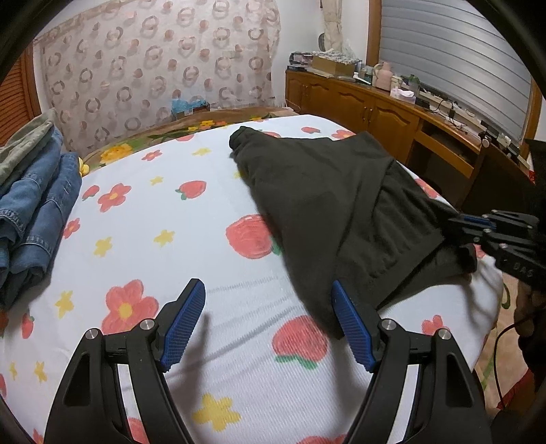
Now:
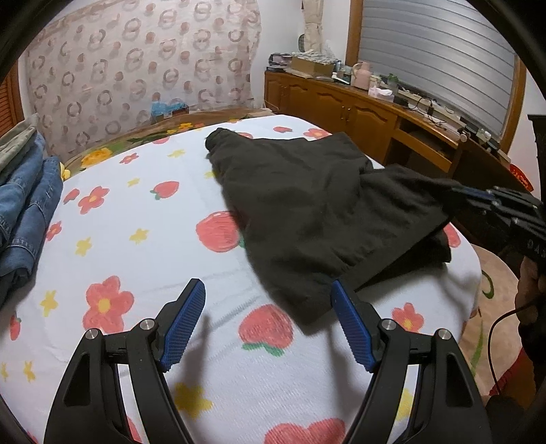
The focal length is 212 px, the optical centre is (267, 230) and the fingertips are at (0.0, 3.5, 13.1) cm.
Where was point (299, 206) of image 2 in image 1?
[328, 209]
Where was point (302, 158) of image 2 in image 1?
[329, 159]
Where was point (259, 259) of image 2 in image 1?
[292, 266]
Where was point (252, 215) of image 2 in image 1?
[283, 219]
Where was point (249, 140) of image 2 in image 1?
[275, 139]
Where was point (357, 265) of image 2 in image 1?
[381, 277]
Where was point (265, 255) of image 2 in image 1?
[297, 262]
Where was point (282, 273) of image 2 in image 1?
[313, 281]
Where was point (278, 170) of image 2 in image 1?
[307, 171]
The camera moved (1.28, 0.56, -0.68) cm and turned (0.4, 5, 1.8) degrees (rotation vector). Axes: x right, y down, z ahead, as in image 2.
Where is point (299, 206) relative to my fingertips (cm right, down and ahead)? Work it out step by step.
In image 1: (328, 209)
Lens distortion: too large to triangulate
Depth ≈ 15.9 cm
Right of the camera = (x - centre x) × depth / focal length = (299 - 267) × 15.9 / 212 = 2.4 cm
Down from the camera = (y - centre y) × depth / focal length = (206 - 230) × 15.9 / 212 = -1.8 cm
Offset = (right, down, depth) - fingertips = (2.4, -1.8, 15.9) - (0.0, 3.5, 13.1) = (2.4, -5.3, 2.8) cm
Between the fingers? no
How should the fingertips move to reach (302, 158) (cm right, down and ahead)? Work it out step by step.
In image 1: (329, 159)
Lens distortion: too large to triangulate
Depth ≈ 23.3 cm
Right of the camera ≈ 4.0 cm
Down from the camera ≈ -8.3 cm
Offset = (right, down, depth) - fingertips = (4.0, -8.3, 23.3) - (0.0, 3.5, 13.1) = (4.0, -11.8, 10.2) cm
Between the fingers? no
